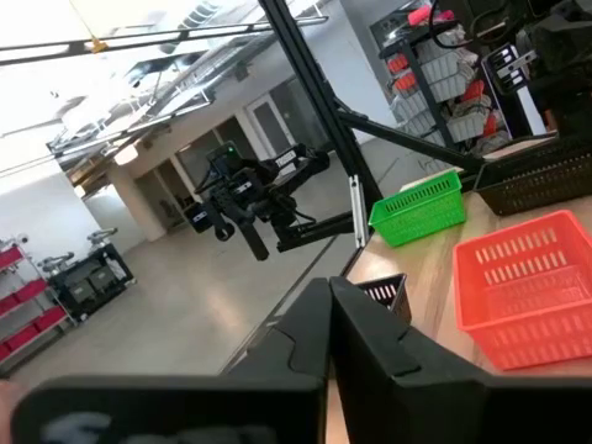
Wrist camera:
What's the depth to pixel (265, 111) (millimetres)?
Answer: about 4617 mm
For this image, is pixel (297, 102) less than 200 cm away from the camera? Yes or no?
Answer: no
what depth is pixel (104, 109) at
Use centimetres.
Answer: about 403.7 cm
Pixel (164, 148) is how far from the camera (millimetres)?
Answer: about 4489 mm
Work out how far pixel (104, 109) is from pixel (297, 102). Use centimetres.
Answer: about 208.1 cm
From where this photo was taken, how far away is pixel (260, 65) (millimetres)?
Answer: about 4516 mm
